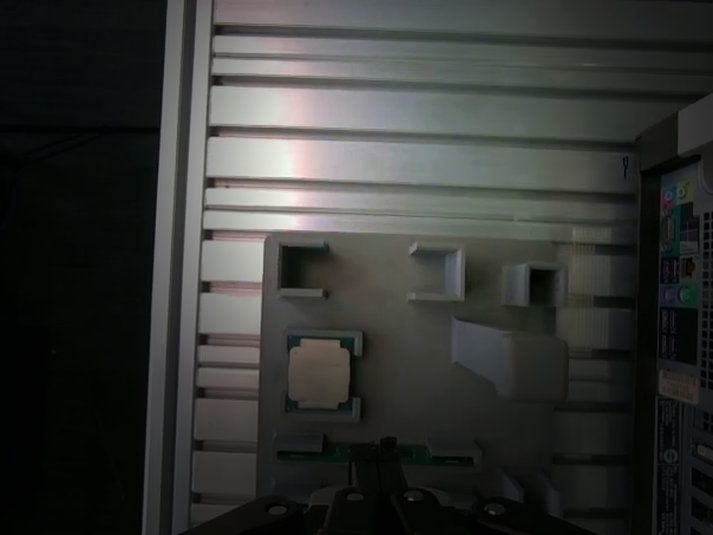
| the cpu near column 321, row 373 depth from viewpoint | 329 mm |
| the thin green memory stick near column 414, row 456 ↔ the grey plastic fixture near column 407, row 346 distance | 77 mm |
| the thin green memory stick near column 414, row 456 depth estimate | 325 mm |
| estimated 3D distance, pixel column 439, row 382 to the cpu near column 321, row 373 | 88 mm |
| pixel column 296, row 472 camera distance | 339 mm |
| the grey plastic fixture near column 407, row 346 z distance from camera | 346 mm |
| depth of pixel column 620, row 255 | 361 mm |
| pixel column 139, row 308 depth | 1199 mm |
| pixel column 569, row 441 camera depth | 352 mm |
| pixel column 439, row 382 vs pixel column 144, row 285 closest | Pixel column 439, row 382 |
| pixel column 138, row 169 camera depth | 1224 mm |
